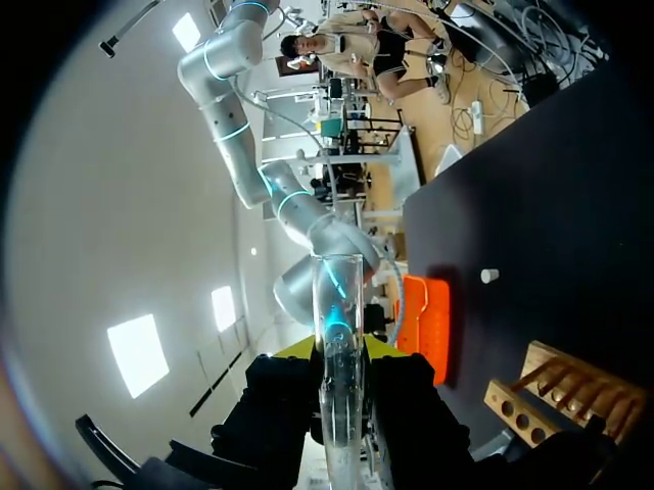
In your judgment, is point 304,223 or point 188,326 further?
point 188,326

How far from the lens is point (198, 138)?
225.0 centimetres

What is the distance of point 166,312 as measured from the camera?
62.35 inches

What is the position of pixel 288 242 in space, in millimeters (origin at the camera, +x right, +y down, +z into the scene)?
(-1202, -322, 5203)

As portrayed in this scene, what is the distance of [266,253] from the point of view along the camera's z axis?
16.975 feet

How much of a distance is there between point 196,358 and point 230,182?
9.856 feet

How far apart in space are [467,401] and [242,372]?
3.683m

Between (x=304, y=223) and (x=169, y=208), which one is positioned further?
(x=169, y=208)

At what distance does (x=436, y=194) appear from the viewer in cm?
45.6

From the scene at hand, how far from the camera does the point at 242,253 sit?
12.037 ft

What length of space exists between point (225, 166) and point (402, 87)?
3.207 metres

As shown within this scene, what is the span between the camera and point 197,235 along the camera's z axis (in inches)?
93.39

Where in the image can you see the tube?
[337, 307]

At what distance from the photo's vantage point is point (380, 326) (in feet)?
8.996

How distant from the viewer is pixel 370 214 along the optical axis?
1792 millimetres

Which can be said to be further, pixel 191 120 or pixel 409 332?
pixel 191 120

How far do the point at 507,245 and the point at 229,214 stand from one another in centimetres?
391.5

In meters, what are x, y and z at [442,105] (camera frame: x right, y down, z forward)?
(0.851, -1.220, 1.297)
